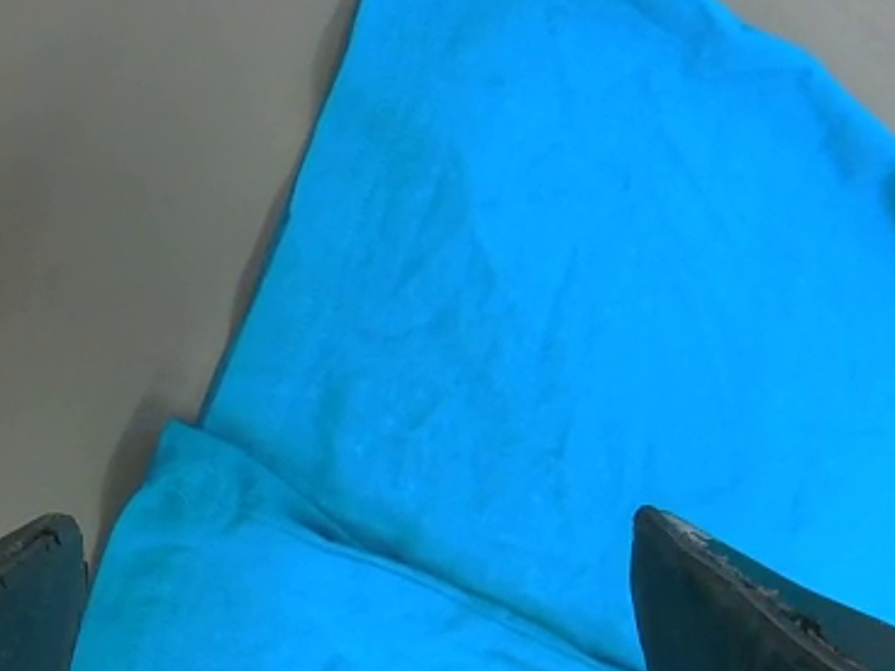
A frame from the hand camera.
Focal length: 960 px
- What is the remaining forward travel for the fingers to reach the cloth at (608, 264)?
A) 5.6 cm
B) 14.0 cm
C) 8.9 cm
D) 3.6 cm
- B)
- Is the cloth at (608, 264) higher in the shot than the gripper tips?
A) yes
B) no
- A)
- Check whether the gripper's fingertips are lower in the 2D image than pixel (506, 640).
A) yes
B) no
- B)
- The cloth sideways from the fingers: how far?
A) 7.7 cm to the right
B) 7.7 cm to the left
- A)
